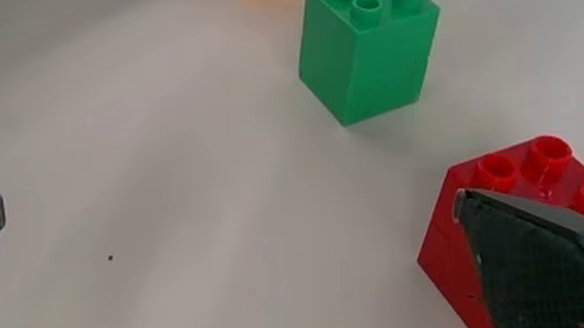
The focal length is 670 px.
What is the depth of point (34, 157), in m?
0.218
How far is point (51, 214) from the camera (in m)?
0.200
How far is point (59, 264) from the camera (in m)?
0.186
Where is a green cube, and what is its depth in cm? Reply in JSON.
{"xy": [371, 21], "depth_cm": 20.3}
